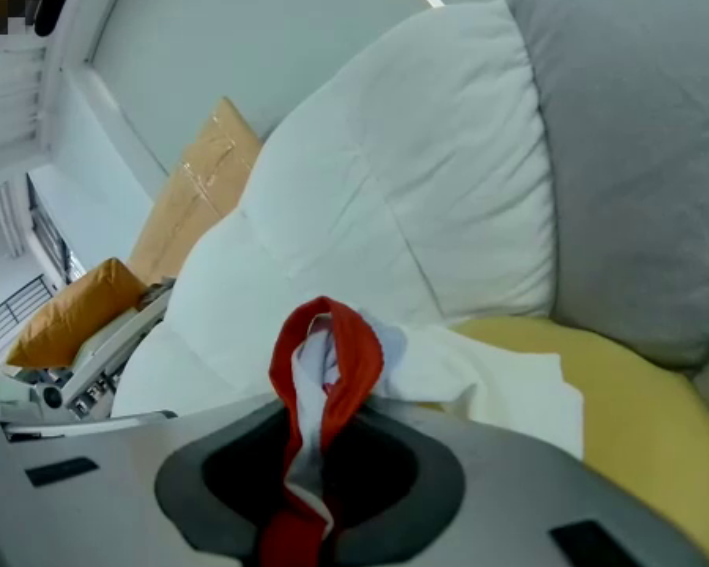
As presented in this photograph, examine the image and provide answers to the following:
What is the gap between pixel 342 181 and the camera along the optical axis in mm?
268

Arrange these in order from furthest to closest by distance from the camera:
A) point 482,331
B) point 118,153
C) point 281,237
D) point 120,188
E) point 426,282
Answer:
point 120,188, point 118,153, point 281,237, point 426,282, point 482,331

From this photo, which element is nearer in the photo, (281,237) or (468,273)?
(468,273)

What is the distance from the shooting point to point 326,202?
276 millimetres

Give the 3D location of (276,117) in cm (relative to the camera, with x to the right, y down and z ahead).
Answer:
(-36.4, -83.5, 98.3)

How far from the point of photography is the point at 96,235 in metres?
1.518

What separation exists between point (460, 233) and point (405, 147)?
0.100 meters

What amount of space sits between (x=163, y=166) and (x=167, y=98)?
48.5 cm

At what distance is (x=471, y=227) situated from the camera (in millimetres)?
199

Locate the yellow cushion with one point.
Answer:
(640, 432)

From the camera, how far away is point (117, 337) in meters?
0.349

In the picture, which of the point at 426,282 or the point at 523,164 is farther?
the point at 426,282

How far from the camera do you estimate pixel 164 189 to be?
1.030m

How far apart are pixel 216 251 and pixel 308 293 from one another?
0.185 meters

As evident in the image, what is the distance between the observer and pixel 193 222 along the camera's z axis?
1.116 meters

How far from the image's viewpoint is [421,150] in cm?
20.5

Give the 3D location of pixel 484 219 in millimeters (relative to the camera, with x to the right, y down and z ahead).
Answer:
(112, -52, 191)

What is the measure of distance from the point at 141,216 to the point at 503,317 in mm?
2028
